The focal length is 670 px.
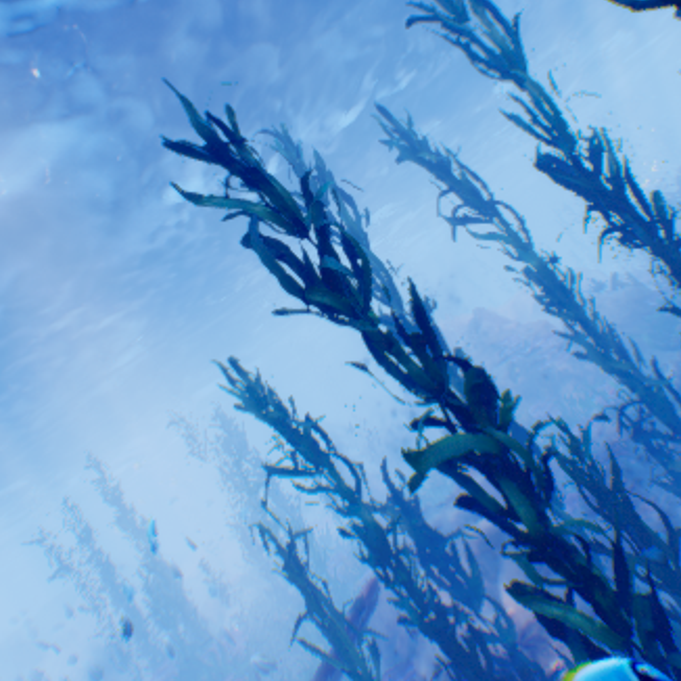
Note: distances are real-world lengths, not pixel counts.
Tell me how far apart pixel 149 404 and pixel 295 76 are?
106ft

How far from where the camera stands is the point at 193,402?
57120mm

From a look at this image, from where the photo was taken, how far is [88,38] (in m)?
11.3

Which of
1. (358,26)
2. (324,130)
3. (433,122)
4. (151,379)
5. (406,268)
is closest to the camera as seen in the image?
(358,26)

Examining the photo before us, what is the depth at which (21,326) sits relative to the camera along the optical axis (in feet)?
68.5

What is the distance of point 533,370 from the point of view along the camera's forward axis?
22.0m

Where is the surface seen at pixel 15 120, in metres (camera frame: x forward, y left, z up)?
(12.03, 6.19, 4.23)

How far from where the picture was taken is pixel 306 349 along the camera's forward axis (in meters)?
78.2

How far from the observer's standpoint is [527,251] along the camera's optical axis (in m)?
9.29

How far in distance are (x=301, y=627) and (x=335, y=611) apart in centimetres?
1297

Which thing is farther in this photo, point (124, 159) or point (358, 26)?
point (358, 26)

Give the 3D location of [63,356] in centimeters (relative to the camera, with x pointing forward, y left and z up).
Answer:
(2587, 1063, -39)

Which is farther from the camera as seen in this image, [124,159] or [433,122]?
[433,122]

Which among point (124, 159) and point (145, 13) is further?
point (124, 159)

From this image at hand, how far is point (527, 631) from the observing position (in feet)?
33.3

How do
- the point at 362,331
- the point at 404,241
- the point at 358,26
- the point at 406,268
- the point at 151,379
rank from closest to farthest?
the point at 362,331
the point at 358,26
the point at 151,379
the point at 404,241
the point at 406,268

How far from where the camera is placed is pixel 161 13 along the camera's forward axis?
38.9 feet

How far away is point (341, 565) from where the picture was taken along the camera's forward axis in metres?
25.4

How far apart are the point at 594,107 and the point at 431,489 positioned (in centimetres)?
4927

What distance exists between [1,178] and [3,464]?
82.2 feet

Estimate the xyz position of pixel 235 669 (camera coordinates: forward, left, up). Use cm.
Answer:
(1868, 272, -809)

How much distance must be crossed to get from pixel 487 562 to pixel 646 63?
194 ft

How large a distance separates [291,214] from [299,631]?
19.3 m
